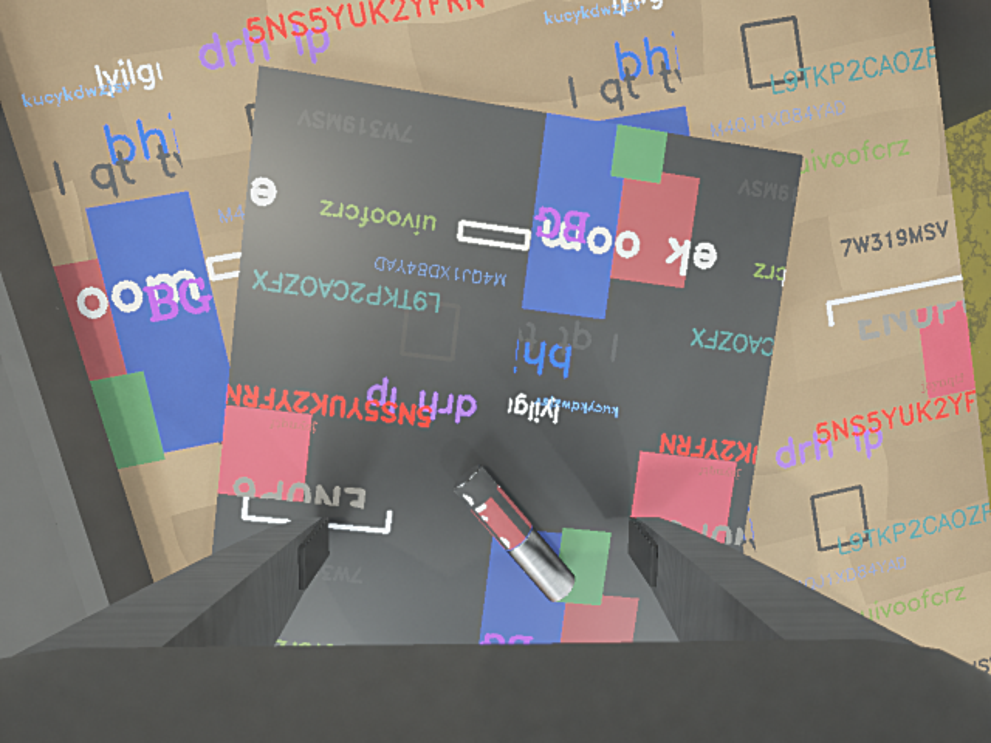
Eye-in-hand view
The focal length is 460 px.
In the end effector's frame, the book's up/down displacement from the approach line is 5 centimetres up.
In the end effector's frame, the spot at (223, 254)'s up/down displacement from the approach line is 8 centimetres up.
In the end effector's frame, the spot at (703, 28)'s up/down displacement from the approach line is 15 centimetres up.
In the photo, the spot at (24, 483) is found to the left of the gripper.
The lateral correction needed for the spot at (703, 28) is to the right.
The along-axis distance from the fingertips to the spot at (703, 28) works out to 2 centimetres.
